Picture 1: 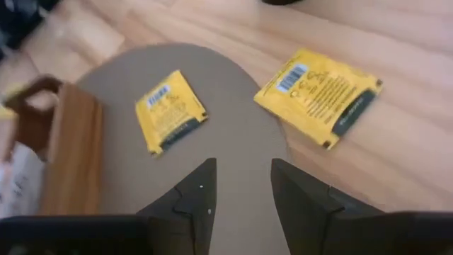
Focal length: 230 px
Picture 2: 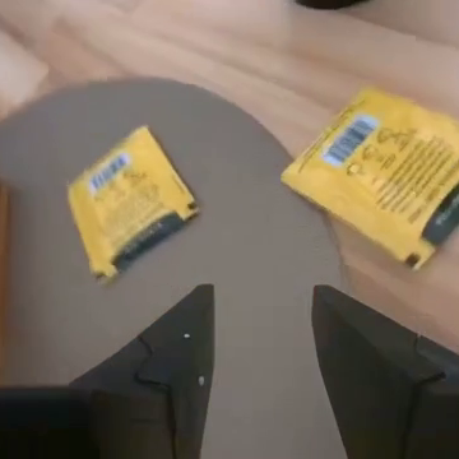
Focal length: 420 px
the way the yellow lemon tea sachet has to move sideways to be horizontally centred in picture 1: left.
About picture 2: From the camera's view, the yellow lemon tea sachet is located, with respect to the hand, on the right.
